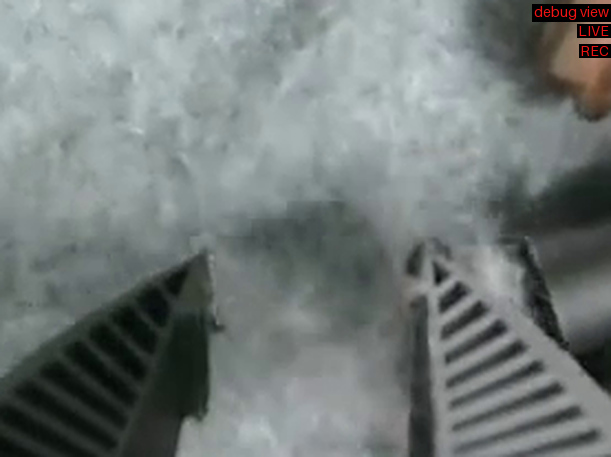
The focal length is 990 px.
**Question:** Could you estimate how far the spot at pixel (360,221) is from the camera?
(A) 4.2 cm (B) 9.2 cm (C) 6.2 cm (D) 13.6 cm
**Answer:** D

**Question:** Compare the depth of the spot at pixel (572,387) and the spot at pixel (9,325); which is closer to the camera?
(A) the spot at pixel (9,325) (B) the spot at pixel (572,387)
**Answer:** B

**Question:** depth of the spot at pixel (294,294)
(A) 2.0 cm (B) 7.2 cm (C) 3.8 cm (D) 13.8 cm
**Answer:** D

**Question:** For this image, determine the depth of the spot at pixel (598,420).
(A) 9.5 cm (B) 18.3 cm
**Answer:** A

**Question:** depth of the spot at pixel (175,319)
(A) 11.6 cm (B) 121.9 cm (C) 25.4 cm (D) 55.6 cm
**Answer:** A

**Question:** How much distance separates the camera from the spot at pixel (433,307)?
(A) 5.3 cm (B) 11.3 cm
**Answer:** B

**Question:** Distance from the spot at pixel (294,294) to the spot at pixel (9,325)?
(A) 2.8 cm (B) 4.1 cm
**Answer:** B

